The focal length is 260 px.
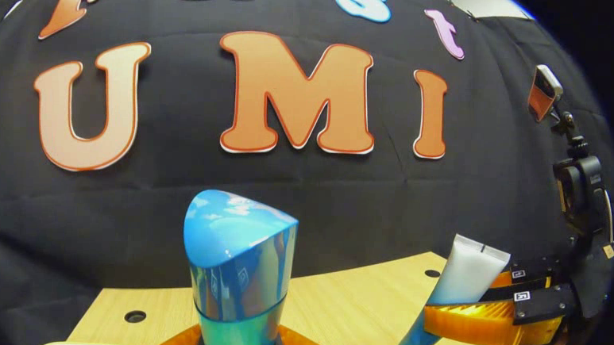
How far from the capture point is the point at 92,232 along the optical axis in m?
0.449

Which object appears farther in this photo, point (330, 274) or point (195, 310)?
point (330, 274)

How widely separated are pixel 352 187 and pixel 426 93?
42.3 centimetres

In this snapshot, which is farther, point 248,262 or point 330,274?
point 330,274

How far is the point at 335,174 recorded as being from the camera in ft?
2.153

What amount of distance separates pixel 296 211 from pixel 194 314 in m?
0.399

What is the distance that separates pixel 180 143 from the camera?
1.650 ft

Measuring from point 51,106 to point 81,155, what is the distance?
7.05 inches

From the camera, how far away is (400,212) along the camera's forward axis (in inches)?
29.66

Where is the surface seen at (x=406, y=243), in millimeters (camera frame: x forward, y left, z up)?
(795, -350, -250)

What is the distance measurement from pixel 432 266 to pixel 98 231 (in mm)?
1081

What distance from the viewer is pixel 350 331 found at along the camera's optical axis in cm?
47.3

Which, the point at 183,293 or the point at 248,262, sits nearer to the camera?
the point at 248,262

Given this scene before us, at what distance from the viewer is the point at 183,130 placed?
0.501 m

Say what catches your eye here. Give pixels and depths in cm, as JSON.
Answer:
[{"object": "bottle", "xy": [238, 289], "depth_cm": 6.7}]

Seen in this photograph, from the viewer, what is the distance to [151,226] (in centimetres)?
50.5

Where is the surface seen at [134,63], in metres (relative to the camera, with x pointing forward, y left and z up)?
(0.427, 0.351, 0.304)

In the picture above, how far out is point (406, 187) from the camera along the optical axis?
2.435ft
